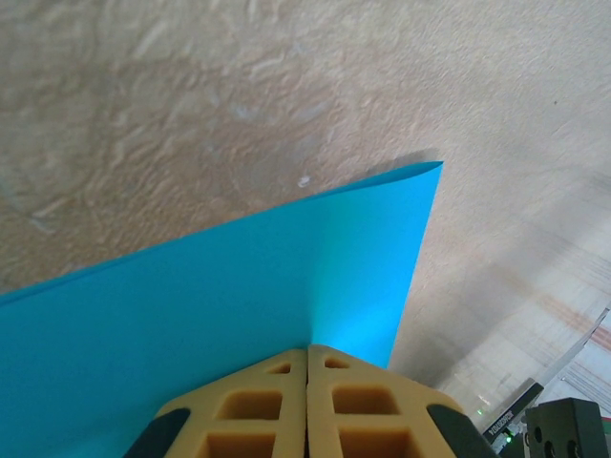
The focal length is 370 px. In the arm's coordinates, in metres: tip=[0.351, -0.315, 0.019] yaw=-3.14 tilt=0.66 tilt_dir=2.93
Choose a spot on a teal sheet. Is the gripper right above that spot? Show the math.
Teal sheet: at (191, 296)
Where the gripper would land: (304, 361)
Gap right in the image ≈ -0.024 m
Gap up in the image ≈ 0.037 m
Image right, in the arm's axes = (cos(yaw), sin(yaw)) = (cos(-3.14), sin(-3.14)) = (-1.000, -0.002)
Image up, in the arm's axes = (-sin(yaw), cos(yaw)) = (0.002, -1.000)
Move = gap right × image right + gap up × image up = -0.024 × (-1.000, -0.002) + 0.037 × (0.002, -1.000) = (0.024, -0.037) m
Goal = tip + move = (0.351, -0.315) + (0.024, -0.037) = (0.375, -0.352) m
Length of the move = √(0.024² + (-0.037)²) = 0.044 m
Lined up (within 0.02 m)? 0.044 ≥ 0.02, so no
